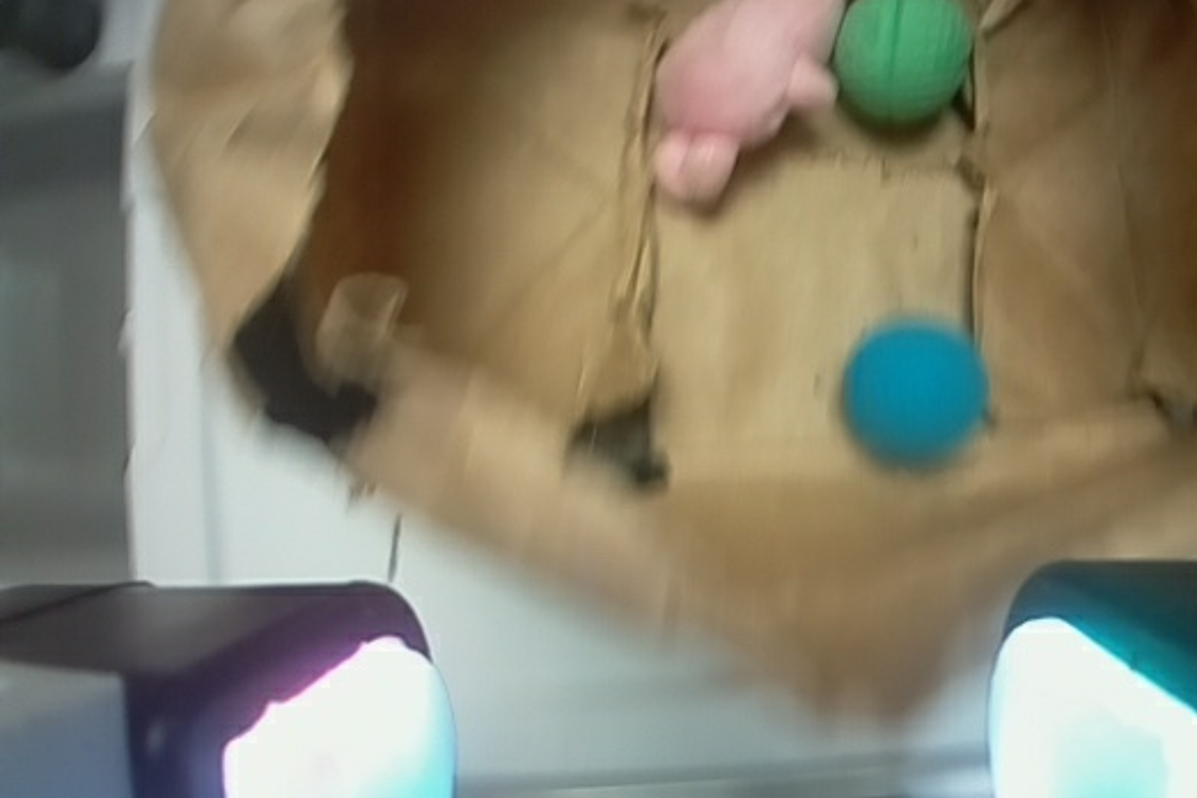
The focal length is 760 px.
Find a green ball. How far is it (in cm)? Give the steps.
Position in the image: (904, 42)
Edges: (837, 38), (967, 64)
Span in pixels = sqrt((967 - 837)**2 + (64 - 38)**2) = 133 px
Actual span ~ 3.8 cm
Depth = focal length * actual span / span in pixels = 760 * 3.8 / 133 = 21.7 cm
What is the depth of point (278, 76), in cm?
13.6
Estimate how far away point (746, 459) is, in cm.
23.6
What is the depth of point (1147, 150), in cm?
23.8
